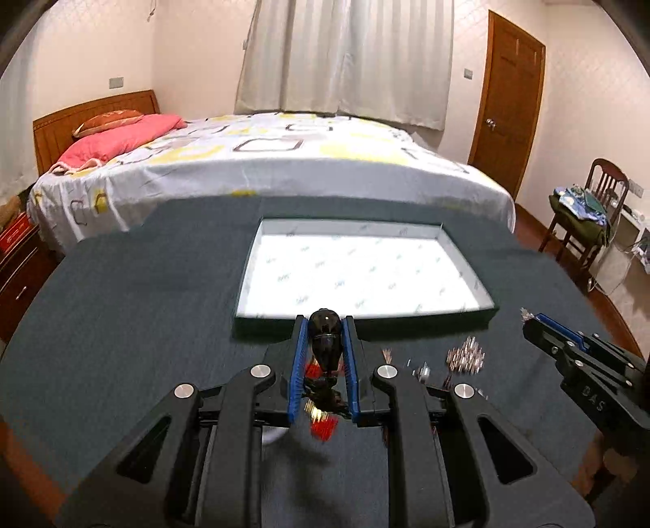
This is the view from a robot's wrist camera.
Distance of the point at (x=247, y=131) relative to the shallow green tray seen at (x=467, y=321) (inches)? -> Approximately 42.9 in.
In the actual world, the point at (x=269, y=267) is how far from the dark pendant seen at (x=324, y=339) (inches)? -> Close to 9.8 in.
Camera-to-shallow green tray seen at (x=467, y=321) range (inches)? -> Estimated at 10.8 in.
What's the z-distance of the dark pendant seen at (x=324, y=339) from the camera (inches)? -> I'd estimate 4.4 in.
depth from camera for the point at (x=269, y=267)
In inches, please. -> 13.7 in, roughly.
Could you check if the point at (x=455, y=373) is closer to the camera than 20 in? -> yes
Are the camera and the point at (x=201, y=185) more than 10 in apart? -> yes
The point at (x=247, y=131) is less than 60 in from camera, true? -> yes
